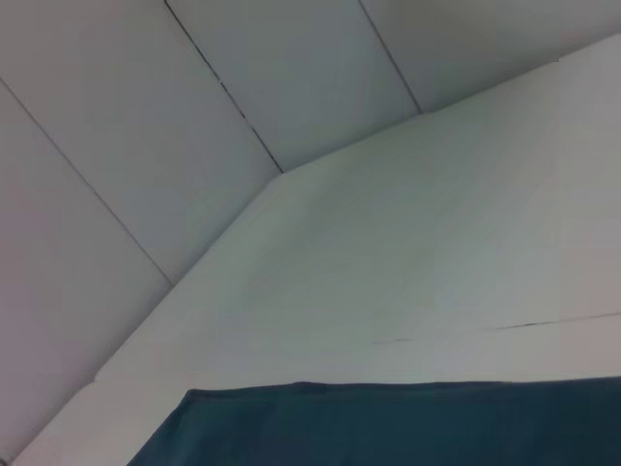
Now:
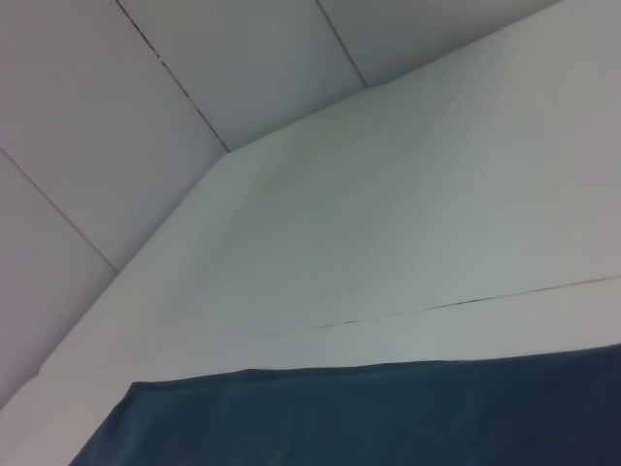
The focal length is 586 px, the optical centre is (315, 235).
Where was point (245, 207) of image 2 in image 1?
[298, 226]
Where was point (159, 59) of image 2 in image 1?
[220, 83]
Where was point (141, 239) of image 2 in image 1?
[196, 253]
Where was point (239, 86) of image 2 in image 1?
[295, 110]
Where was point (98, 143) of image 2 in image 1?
[161, 161]
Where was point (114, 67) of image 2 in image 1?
[179, 90]
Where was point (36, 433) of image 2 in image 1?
[94, 434]
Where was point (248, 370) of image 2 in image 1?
[301, 382]
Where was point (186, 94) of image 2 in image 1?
[244, 116]
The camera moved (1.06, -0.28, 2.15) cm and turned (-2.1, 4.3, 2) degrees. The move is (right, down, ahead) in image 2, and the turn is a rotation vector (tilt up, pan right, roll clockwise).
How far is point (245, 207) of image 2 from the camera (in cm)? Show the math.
Match in image 1: (298, 226)
Lens distortion: small
With the camera's turn undone = (298, 226) rotated by (2.1, -4.3, -2) degrees = (253, 206)
Disparity in x = 253 - 245 = 8 px, too small to triangulate
Estimated depth: about 92.0 cm
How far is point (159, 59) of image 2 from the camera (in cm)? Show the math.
Match in image 1: (220, 83)
Lens distortion: small
With the camera's turn undone = (220, 83) rotated by (2.1, -4.3, -2) degrees = (167, 62)
Disparity in x = 167 - 159 = 8 px, too small to triangulate
Estimated depth: about 119.0 cm
